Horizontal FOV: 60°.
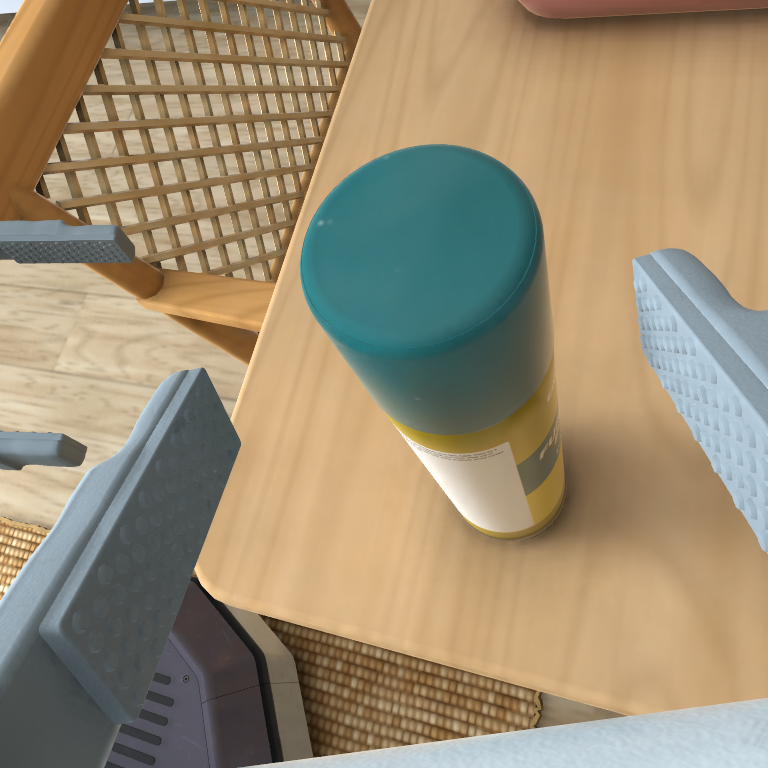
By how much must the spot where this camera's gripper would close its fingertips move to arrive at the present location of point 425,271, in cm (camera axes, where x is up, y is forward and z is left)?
(1.7, -0.6, -0.1)

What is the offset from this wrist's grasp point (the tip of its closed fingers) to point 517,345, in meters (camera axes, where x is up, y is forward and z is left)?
(0.002, 0.003, -0.022)

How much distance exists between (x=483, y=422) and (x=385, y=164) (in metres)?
0.069

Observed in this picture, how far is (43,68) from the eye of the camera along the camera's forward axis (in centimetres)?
47.5

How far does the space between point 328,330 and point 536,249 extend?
0.047 metres

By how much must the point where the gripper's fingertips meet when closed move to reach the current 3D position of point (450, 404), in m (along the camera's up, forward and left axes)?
(-0.011, 0.014, -0.008)

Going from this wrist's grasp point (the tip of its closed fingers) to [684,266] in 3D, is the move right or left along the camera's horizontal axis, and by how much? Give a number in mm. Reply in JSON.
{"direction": "right", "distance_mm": 46}

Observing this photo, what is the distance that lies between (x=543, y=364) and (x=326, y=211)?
0.221 ft

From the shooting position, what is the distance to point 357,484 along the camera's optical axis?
357 mm

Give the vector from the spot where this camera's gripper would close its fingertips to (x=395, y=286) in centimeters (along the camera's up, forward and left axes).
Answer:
(1.4, -0.5, 0.5)

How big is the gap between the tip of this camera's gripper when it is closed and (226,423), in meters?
0.046

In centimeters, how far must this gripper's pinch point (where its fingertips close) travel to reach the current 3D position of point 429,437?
4.7

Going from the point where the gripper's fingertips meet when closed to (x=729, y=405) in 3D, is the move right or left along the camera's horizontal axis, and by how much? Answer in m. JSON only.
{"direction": "right", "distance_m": 0.039}

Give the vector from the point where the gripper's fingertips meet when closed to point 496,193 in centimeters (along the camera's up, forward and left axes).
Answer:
(3.4, -0.3, -1.7)

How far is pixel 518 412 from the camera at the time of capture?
0.596ft

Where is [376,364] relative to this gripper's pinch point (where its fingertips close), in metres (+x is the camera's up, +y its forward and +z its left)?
(-0.002, -0.002, 0.009)

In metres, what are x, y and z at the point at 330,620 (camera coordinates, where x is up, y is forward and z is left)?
(-0.118, 0.333, 0.027)

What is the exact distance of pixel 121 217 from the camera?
1.559 metres

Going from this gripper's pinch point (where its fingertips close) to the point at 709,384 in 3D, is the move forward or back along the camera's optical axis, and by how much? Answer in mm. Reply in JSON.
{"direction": "back", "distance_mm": 47}

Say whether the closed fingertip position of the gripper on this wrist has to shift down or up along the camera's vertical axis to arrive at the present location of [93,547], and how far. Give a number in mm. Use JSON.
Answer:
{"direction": "down", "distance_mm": 31}
